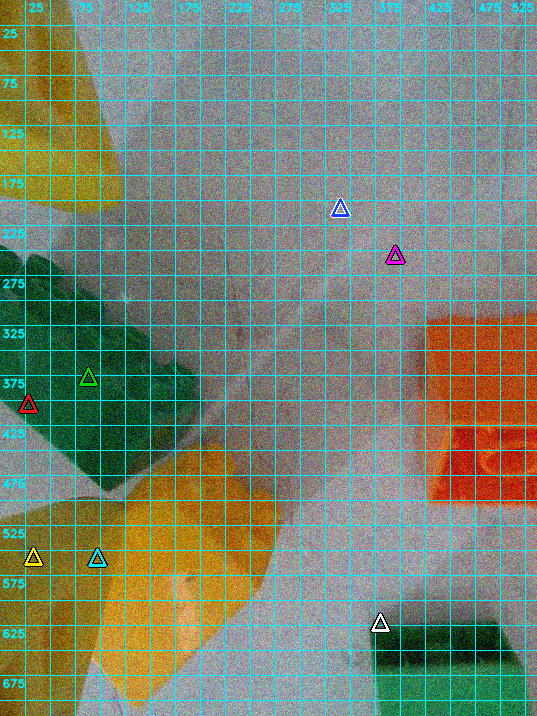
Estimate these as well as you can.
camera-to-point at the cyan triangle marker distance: 7.6 cm.
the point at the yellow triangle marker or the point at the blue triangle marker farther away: The point at the blue triangle marker.
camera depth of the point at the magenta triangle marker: 11.0 cm.
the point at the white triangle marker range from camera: 11.1 cm.
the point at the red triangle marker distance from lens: 9.6 cm.
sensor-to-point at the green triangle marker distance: 9.2 cm.
